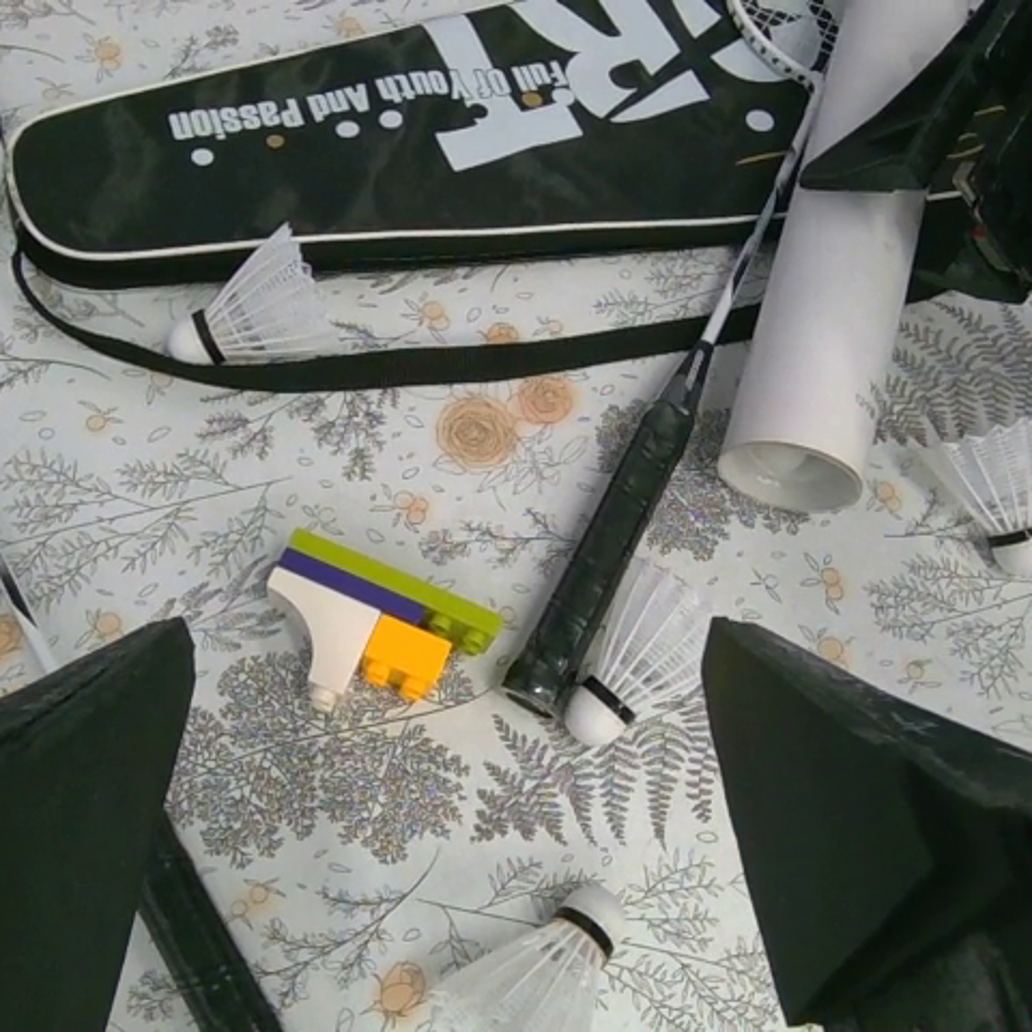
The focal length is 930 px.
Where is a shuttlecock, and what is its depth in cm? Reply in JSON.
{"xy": [261, 323], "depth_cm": 41.9}
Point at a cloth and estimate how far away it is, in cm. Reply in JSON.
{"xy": [394, 826], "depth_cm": 38.2}
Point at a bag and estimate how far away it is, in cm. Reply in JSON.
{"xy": [538, 127], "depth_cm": 51.4}
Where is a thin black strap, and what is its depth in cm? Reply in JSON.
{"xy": [482, 364], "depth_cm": 46.4}
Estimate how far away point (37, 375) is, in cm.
43.4
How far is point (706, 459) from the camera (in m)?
0.466
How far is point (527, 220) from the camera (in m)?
0.487
